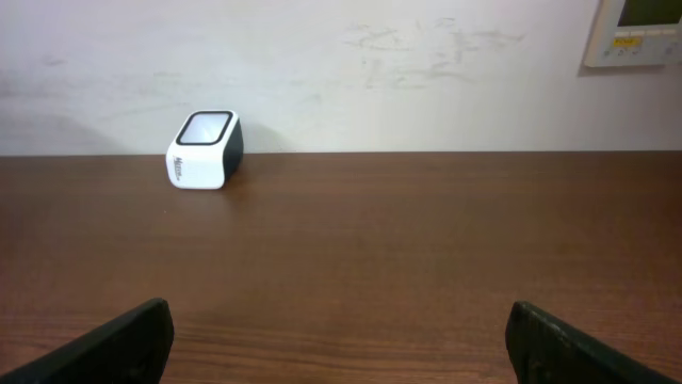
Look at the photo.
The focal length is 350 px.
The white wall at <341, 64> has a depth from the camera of 0.570 m.
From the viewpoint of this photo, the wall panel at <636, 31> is 0.517 m away.
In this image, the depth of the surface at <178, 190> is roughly 0.538 m.
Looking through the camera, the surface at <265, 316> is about 0.317 m away.
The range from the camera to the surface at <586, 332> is 0.292 m.
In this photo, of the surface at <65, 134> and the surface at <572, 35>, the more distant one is the surface at <65, 134>.
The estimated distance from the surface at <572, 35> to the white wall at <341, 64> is 0.360 m.
